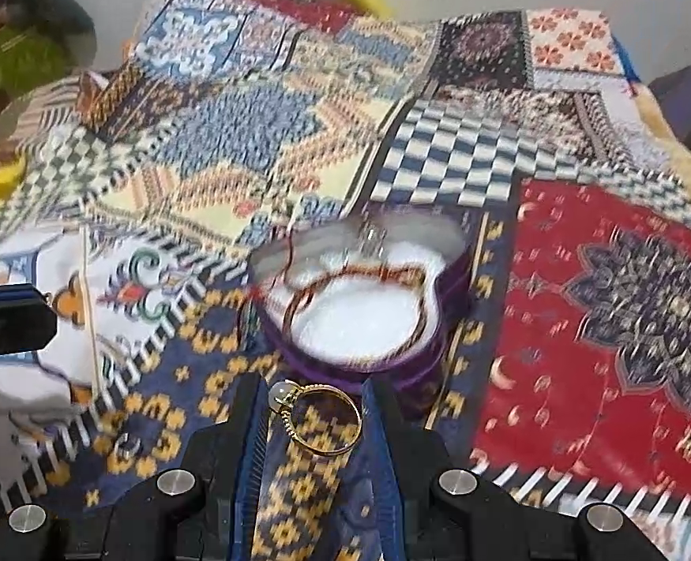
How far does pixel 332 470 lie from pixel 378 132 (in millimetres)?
236

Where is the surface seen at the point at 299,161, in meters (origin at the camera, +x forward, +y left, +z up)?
(0.315, 0.030, 0.079)

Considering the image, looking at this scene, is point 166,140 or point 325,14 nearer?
point 166,140

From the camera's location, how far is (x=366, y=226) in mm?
234

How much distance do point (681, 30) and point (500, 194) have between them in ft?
4.500

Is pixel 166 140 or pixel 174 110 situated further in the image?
pixel 174 110

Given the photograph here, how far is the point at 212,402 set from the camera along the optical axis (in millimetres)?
199

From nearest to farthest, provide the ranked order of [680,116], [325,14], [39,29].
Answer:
1. [325,14]
2. [680,116]
3. [39,29]

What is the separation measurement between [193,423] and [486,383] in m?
0.120

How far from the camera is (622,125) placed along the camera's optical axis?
17.83 inches

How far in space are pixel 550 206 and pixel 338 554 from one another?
0.216 m

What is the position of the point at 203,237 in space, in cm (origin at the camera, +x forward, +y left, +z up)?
(27.6, 8.3, 2.5)

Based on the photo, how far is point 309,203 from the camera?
294mm

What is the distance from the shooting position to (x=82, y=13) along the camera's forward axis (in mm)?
1370

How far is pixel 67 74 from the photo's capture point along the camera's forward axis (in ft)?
4.920

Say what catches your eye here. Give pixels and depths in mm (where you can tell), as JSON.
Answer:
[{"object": "patchwork bedspread", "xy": [639, 301], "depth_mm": 205}, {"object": "gold ring", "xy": [323, 418]}]

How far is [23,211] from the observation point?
406mm

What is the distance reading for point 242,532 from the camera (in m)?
0.071
